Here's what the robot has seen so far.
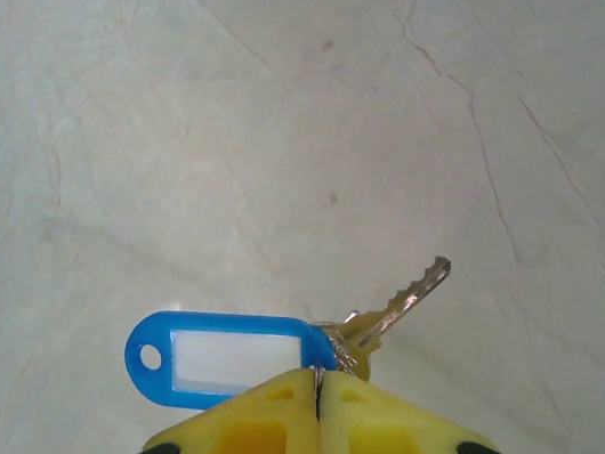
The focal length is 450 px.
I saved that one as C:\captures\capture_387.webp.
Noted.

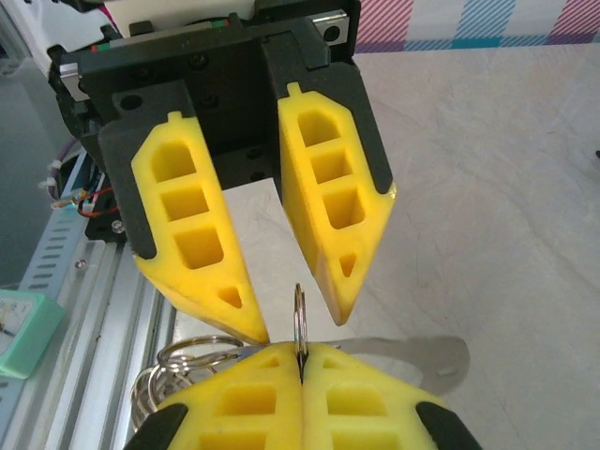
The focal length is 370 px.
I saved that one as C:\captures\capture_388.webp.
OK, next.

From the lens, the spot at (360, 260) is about 10 cm away.
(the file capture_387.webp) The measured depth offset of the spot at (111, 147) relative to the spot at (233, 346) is 8 cm.
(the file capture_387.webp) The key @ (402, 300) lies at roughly 14 cm from the camera.
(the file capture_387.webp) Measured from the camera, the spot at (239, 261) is 16 cm away.
